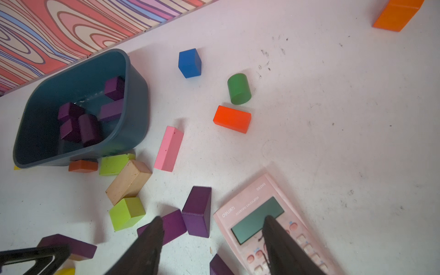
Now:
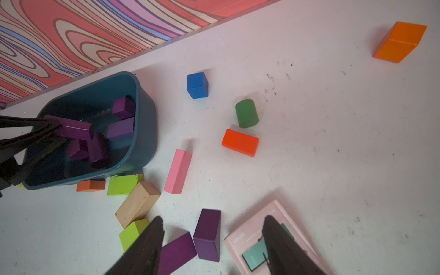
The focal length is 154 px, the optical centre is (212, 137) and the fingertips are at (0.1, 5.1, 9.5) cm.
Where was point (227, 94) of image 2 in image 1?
[220, 72]
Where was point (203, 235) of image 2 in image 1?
[192, 210]
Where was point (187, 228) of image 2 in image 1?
[177, 205]
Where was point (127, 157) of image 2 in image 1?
[115, 132]
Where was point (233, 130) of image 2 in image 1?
[225, 106]
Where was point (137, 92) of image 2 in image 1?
[127, 68]
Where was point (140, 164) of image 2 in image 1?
[131, 144]
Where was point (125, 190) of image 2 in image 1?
[116, 169]
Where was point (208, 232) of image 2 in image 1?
[198, 207]
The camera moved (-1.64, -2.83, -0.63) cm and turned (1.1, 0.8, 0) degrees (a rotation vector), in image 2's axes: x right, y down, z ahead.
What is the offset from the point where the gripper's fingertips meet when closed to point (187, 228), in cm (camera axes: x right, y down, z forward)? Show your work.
Match in image 1: (177, 205)
Lens distortion: small, but non-square pixels can throw off triangulation
Depth ≈ 23.0 cm
Right of the camera ≈ -3.7 cm
Down from the camera ≈ 12.6 cm
Offset = (right, down, depth) - fingertips = (-3.7, 12.6, 23.0) - (0.1, 5.1, 9.5) = (-3.8, 7.5, 13.5) cm
Between the fingers? no
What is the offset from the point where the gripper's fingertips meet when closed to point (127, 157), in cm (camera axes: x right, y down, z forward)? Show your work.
Match in image 1: (115, 132)
Lens distortion: small, but non-square pixels can throw off triangulation
Depth ≈ 21.7 cm
Right of the camera = (x - centre x) × depth / focal length = (127 - 212) × 21.7 / 154 = -12.0 cm
Down from the camera = (y - centre y) × depth / focal length = (157 - 137) × 21.7 / 154 = 2.8 cm
Offset = (right, down, depth) - fingertips = (-12.0, 2.8, 21.7) - (0.1, 5.1, 9.5) = (-12.1, -2.3, 12.2) cm
Between the fingers? no
